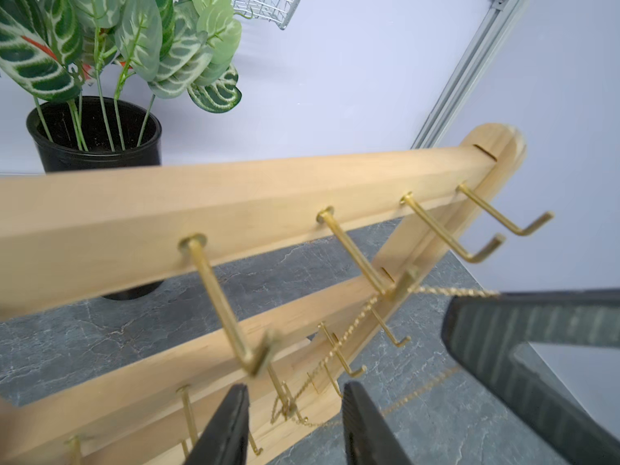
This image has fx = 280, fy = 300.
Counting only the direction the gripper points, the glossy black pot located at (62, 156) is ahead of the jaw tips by 14.0 centimetres.
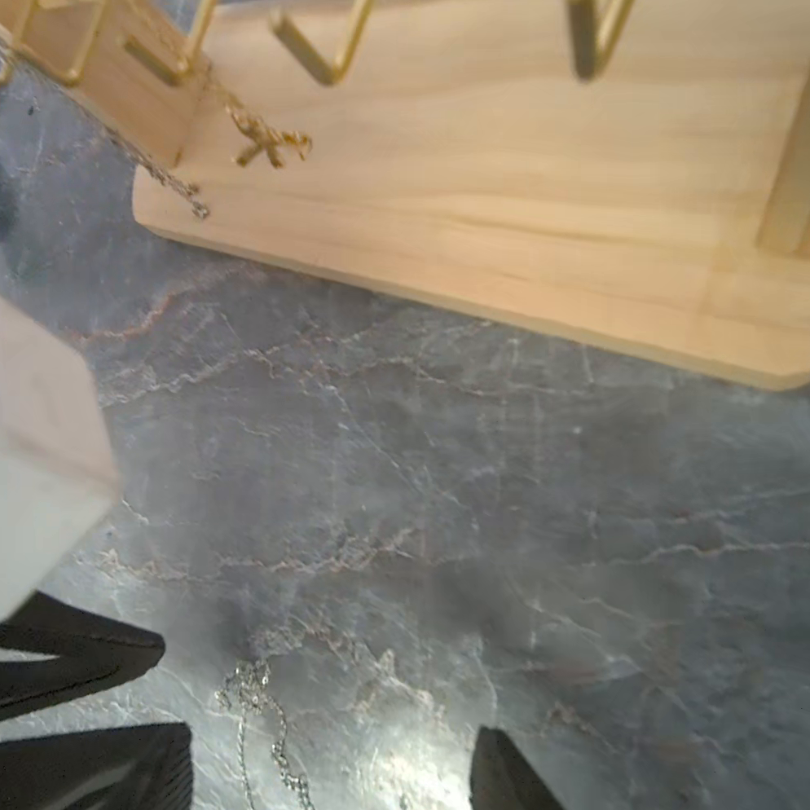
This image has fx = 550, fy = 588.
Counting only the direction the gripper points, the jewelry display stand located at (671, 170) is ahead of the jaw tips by 7.7 centimetres.
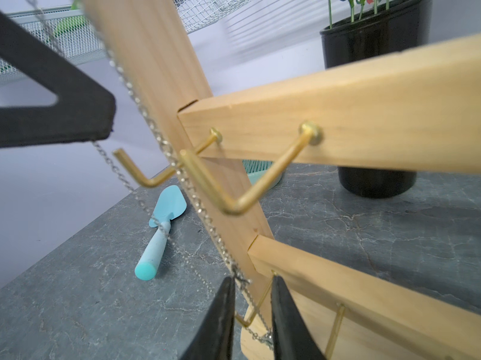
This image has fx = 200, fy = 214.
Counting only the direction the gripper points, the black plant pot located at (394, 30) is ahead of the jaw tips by 13.3 centimetres.
